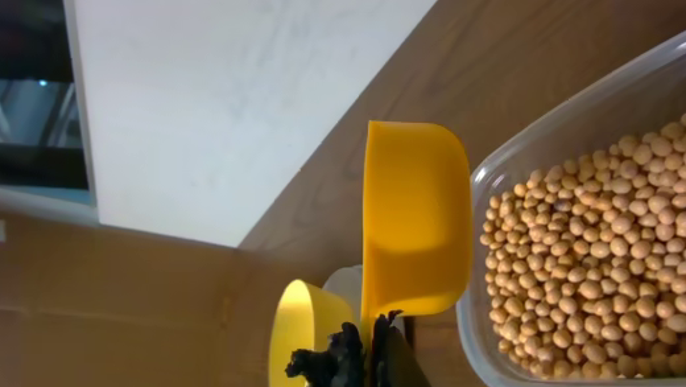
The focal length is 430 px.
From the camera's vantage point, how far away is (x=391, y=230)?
0.103 m

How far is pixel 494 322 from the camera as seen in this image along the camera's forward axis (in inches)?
7.78

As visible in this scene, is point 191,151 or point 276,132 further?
point 191,151

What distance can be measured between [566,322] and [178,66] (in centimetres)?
55.1

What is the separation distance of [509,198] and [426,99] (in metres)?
0.236

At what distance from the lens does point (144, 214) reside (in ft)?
3.375

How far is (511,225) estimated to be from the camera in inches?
8.21

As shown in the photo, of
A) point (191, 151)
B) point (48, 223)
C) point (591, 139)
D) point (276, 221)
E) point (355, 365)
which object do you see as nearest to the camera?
point (355, 365)

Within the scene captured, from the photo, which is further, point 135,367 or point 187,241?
point 187,241

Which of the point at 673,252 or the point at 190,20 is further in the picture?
the point at 190,20

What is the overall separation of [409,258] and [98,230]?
1174 mm

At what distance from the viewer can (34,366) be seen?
3.056 ft

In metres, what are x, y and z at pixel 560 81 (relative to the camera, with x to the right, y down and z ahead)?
(0.143, -0.074, 0.279)

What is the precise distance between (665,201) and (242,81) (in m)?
0.527

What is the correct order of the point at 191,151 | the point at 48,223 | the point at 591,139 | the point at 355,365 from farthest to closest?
1. the point at 48,223
2. the point at 191,151
3. the point at 591,139
4. the point at 355,365

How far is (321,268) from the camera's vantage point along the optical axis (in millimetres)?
585

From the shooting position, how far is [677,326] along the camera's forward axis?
14.4 centimetres

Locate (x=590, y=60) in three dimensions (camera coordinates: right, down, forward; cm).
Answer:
(15.2, -8.2, 26.0)

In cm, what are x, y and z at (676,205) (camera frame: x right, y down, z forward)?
(12.7, 0.5, 15.9)

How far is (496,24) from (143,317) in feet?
3.394

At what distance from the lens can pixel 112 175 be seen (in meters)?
0.859

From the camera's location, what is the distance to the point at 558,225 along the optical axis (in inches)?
7.46

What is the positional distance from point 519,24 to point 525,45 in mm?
25
